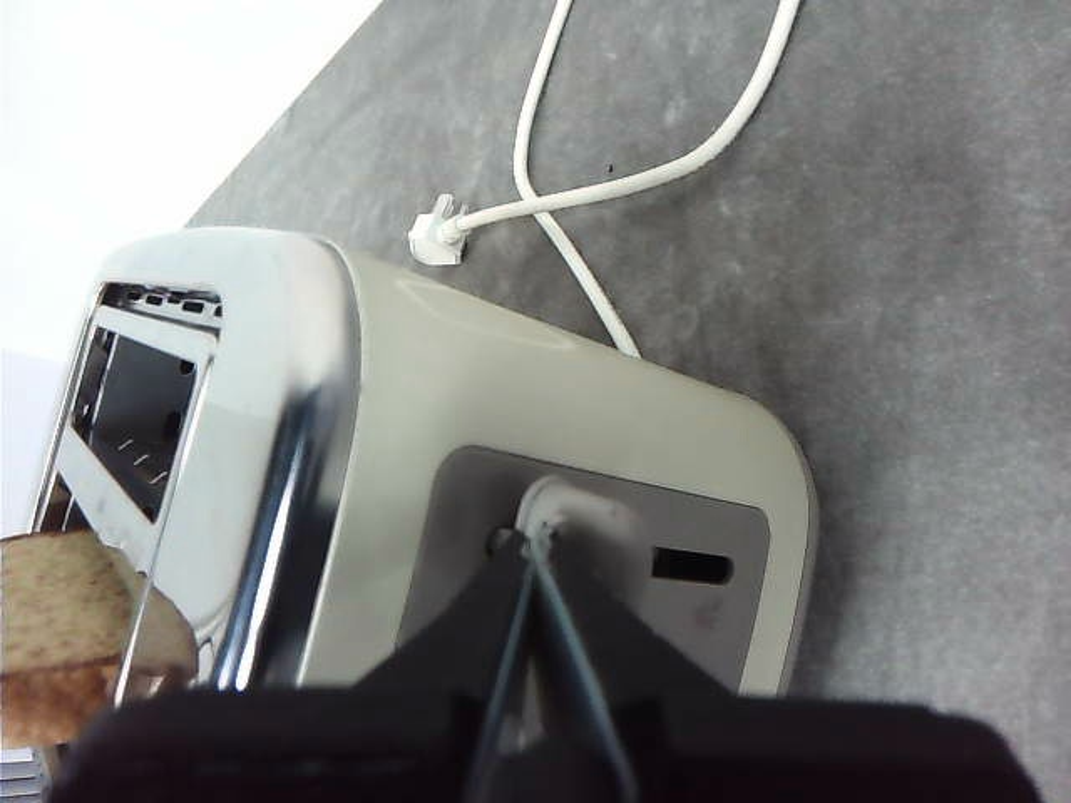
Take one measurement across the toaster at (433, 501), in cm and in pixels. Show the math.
Physical size ≈ 26.8 cm
Endpoints: (59, 415), (807, 587)
Size in the image = √((807 - 59)² + (587 - 415)²) = 768 px
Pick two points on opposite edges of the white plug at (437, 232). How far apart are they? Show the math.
Physical size ≈ 4.2 cm
Endpoints: (437, 198), (437, 265)
Size in the image = 265 - 198 = 67 px
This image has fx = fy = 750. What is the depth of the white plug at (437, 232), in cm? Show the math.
Depth = focal length · physical size / size in the image = 750 · 4.2 / 67 = 47.0 cm
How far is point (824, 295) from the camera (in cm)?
25.7
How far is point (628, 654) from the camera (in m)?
0.088
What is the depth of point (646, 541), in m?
0.171
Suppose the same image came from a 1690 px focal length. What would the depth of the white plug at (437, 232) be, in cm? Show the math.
Depth = focal length · physical size / size in the image = 1690 · 4.2 / 67 = 105.9 cm
